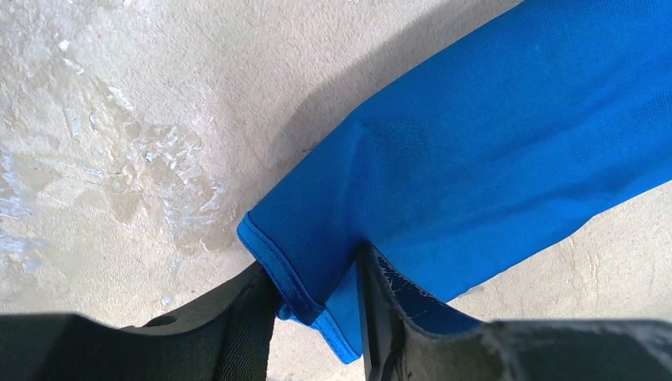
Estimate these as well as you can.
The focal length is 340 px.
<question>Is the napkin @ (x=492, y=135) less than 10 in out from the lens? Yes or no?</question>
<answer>Yes</answer>
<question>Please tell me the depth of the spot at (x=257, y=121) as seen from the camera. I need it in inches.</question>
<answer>That's 5 in.</answer>
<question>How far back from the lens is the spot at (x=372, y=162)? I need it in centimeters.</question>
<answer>It's about 12 cm away.</answer>
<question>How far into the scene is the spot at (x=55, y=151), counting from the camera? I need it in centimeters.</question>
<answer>About 11 cm from the camera.</answer>
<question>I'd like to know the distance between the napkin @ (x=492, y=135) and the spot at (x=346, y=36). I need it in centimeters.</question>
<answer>They're about 6 cm apart.</answer>
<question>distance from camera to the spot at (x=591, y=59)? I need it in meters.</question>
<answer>That's 0.12 m.</answer>
